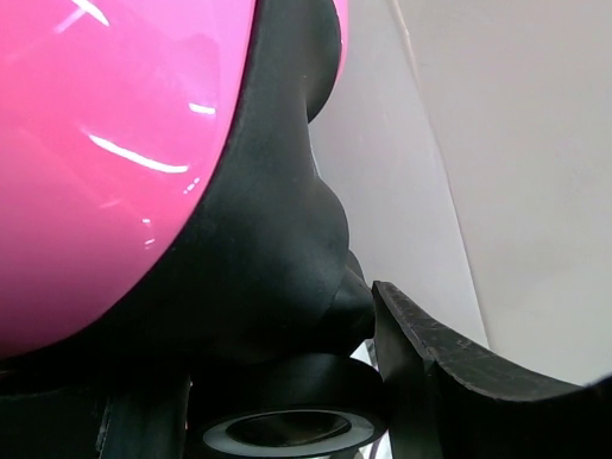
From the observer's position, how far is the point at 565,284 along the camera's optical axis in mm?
586

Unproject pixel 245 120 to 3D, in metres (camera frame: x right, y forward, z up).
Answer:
(-0.010, 0.076, 0.018)

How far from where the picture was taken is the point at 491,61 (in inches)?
22.20

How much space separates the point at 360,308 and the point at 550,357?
60.2 cm

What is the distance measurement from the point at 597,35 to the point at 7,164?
0.616 m

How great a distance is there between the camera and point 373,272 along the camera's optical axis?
68.5 cm

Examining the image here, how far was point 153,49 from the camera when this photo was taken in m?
0.063

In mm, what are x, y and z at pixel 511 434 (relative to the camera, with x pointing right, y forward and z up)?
(23, 50, -22)

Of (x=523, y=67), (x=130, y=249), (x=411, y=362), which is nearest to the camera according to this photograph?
(x=130, y=249)

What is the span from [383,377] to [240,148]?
0.256ft

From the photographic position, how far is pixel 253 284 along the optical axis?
0.085 m

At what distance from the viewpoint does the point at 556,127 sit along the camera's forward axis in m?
0.550

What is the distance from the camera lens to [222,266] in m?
0.078

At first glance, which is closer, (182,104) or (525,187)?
(182,104)

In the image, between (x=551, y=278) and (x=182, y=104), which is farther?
(x=551, y=278)

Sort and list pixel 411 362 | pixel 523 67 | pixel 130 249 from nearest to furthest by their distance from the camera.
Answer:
pixel 130 249 < pixel 411 362 < pixel 523 67

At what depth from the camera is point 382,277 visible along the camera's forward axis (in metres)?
0.681

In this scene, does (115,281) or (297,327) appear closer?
(115,281)

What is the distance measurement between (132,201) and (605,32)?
23.82 inches

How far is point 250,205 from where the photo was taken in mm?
79

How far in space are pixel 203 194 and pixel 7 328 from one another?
34mm

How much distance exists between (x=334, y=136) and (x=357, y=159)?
4.7 cm

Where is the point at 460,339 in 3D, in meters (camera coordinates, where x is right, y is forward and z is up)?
(0.032, 0.095, -0.023)
